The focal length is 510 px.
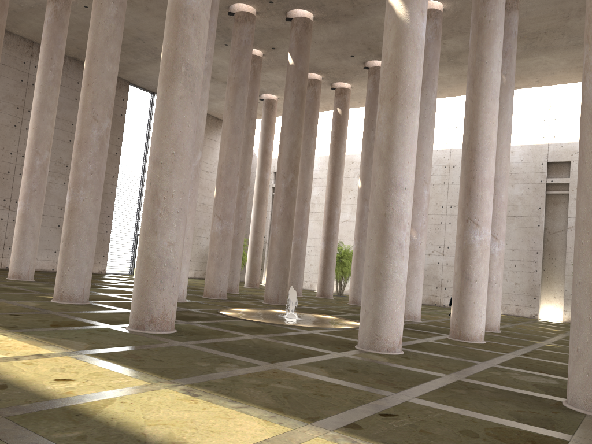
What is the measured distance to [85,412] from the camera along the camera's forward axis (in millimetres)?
4300

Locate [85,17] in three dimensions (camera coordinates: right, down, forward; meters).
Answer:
(-8.48, -8.23, 20.64)

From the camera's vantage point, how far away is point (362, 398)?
567 cm

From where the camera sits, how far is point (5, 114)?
22724mm

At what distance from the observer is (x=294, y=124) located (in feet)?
59.4

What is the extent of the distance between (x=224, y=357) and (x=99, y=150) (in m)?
7.40

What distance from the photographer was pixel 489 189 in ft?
40.4

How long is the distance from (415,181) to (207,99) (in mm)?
7081

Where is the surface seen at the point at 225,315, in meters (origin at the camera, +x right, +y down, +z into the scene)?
(-1.74, 2.30, 12.63)

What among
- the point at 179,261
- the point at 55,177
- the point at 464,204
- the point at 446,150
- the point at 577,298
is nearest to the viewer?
the point at 577,298

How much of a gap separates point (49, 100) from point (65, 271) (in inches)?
347

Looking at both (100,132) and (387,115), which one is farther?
(100,132)

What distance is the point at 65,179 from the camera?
25.1m

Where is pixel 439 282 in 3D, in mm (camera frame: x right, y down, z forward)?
(7365, 3140, 26390)

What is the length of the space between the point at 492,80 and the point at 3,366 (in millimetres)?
11706

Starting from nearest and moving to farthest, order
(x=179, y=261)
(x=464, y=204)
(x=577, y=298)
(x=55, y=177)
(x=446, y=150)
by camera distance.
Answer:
(x=577, y=298), (x=179, y=261), (x=464, y=204), (x=55, y=177), (x=446, y=150)

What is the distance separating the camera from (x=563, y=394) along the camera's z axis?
6947 mm

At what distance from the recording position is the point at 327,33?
65.7 feet

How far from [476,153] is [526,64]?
11.2 m

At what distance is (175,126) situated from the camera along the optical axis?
30.1ft

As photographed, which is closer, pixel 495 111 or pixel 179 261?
pixel 179 261

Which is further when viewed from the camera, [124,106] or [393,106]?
[124,106]

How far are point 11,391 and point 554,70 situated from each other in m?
22.8
